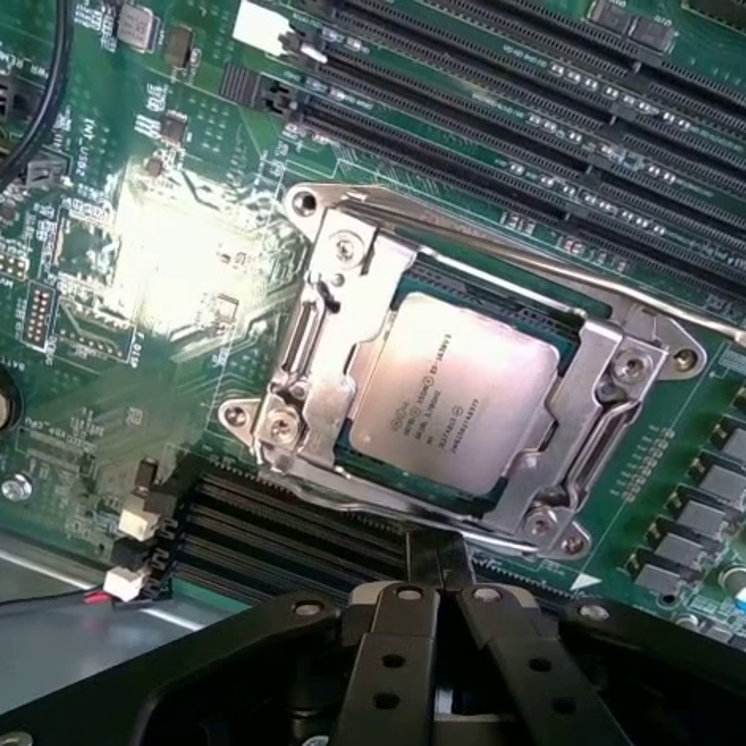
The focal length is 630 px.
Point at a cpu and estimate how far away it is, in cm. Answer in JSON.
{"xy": [455, 395], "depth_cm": 14.3}
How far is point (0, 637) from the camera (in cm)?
15.3
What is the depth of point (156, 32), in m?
0.13
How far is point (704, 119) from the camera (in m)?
0.12
